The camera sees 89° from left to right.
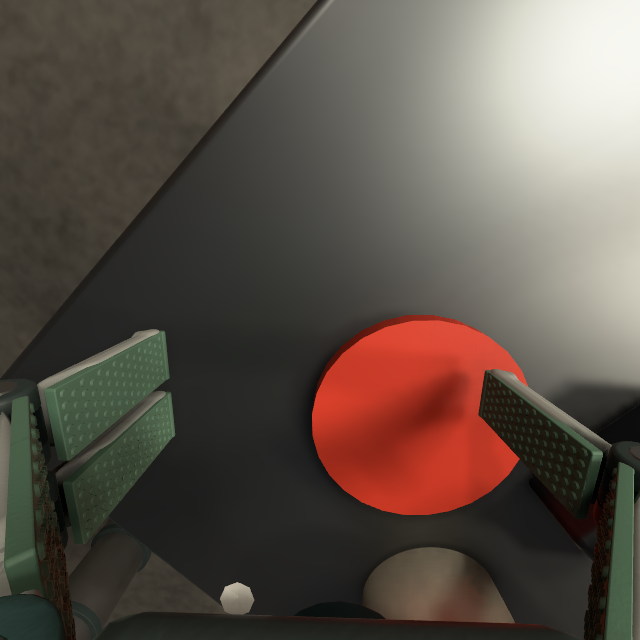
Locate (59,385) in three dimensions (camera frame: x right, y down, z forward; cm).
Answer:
(-8.3, 2.1, 10.3)

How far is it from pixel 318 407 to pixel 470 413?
3.52 inches

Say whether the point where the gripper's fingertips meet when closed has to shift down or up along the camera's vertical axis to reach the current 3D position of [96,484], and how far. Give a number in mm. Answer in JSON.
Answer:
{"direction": "down", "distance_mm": 24}

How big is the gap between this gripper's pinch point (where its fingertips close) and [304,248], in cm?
7.9

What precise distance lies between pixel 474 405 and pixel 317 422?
93 mm

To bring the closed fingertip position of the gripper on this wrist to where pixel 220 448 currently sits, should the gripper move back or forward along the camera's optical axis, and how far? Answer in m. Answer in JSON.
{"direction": "forward", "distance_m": 0.047}

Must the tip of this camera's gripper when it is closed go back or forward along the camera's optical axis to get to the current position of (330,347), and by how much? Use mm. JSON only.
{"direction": "forward", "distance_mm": 27}

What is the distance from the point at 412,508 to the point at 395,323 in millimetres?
123

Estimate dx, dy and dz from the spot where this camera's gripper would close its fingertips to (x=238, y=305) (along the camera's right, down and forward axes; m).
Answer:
(-0.052, -0.045, 0.023)

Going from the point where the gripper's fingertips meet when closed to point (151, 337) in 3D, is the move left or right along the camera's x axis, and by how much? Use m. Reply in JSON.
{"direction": "left", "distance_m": 0.083}

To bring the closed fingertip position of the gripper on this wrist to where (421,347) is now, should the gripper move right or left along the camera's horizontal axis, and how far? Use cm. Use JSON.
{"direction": "right", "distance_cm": 5.4}

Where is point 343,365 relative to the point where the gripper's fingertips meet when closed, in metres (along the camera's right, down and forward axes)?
(0.011, -0.010, 0.014)

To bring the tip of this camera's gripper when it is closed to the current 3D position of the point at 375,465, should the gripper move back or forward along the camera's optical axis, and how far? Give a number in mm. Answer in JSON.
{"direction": "forward", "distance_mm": 29}

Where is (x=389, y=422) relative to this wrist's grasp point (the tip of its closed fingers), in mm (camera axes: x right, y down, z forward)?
(39, 25, 22)

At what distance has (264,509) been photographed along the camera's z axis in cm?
23.0

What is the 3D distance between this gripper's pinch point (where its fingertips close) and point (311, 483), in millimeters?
92

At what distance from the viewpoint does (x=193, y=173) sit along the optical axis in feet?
0.583

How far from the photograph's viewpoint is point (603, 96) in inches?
6.37

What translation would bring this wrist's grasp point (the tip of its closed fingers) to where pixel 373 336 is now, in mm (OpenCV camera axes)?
(27, -27, 9)

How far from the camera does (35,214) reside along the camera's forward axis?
3.519 feet
